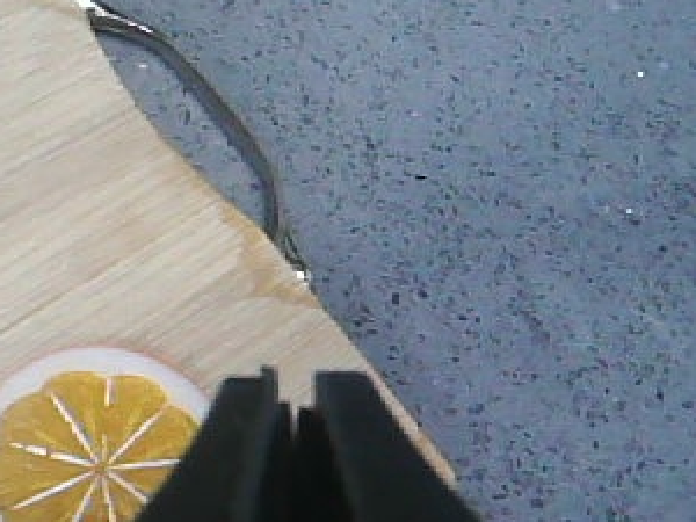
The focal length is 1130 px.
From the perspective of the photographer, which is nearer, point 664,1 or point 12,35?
point 12,35

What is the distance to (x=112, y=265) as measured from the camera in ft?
0.896

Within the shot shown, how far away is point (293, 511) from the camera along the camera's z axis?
0.120m

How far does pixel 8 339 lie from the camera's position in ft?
0.852

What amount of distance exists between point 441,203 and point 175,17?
0.311ft

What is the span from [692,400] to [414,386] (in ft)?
0.251

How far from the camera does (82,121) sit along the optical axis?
0.288 m

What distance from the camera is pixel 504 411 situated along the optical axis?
0.977 ft

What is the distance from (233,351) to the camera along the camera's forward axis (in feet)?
0.887

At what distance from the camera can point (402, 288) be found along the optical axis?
0.306 m

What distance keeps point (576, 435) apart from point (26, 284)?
0.472ft

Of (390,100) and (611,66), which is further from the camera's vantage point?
(611,66)

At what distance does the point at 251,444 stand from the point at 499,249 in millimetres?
219

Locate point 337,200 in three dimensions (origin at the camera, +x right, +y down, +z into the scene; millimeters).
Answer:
(-3, -17, 314)

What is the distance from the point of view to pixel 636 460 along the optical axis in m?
0.301

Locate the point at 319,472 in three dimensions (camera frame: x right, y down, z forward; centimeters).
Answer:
(-0.3, 2.0, 11.1)

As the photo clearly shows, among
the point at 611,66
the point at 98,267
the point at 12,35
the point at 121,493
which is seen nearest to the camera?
the point at 121,493

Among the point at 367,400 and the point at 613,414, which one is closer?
the point at 367,400

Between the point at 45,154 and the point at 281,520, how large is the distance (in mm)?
190

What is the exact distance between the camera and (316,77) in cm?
33.0

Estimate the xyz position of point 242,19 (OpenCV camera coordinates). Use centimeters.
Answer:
(-3.1, -7.2, 33.3)

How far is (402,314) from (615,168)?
85mm

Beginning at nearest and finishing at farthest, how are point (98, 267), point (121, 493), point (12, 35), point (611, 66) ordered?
point (121, 493) < point (98, 267) < point (12, 35) < point (611, 66)
